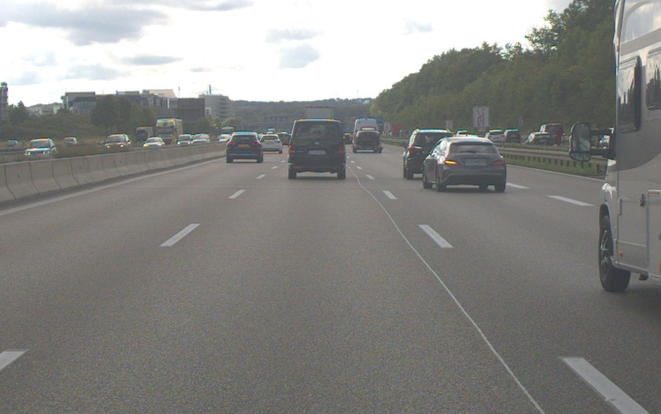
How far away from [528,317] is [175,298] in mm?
3352

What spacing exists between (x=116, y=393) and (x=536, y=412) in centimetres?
246

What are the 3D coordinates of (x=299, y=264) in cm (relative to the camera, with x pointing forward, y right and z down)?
(2094, -36, 65)

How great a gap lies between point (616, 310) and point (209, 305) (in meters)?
3.50

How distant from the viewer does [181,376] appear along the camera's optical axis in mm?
11300

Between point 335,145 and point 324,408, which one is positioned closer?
point 324,408

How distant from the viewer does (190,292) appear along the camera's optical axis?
56.5 feet

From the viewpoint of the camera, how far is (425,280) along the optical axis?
1885 cm

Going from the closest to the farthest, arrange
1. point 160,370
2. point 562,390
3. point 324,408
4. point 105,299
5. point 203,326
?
point 324,408 → point 562,390 → point 160,370 → point 203,326 → point 105,299

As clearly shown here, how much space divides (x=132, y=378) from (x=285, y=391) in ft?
3.58

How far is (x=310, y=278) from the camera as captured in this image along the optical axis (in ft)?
61.8

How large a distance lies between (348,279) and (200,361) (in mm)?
6736

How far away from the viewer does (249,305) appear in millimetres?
15983

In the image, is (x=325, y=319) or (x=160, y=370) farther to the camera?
(x=325, y=319)

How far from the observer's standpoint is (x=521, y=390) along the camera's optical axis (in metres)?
10.9

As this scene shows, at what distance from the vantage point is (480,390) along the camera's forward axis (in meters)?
10.9

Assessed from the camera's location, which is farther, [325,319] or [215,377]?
[325,319]

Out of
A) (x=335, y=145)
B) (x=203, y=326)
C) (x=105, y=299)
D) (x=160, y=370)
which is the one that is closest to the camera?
(x=160, y=370)

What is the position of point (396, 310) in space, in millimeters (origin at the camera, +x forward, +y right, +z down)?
(15701, 561, 871)

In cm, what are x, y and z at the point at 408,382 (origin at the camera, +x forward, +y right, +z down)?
(1129, 48, 107)

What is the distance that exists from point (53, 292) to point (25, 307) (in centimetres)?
130

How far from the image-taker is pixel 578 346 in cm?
1309

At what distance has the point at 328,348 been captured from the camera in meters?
12.8
